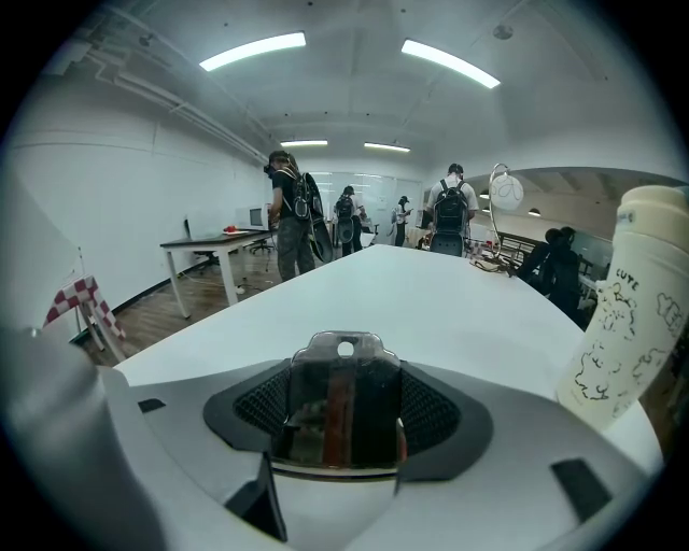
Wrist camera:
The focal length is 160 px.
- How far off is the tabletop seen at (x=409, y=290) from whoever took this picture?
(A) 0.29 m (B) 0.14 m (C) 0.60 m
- (A) 0.29 m
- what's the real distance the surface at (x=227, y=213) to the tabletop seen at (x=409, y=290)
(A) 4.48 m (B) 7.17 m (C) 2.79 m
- (A) 4.48 m
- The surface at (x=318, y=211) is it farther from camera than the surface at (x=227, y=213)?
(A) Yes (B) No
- (B) No
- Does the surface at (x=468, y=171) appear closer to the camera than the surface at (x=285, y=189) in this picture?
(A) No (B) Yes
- (A) No
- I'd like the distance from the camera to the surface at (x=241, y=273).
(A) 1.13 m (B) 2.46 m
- (B) 2.46 m
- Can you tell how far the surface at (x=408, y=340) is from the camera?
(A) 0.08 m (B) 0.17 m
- (B) 0.17 m
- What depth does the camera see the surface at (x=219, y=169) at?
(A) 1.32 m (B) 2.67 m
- (B) 2.67 m
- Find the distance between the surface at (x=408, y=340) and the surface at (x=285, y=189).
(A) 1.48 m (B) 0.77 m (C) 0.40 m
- (A) 1.48 m
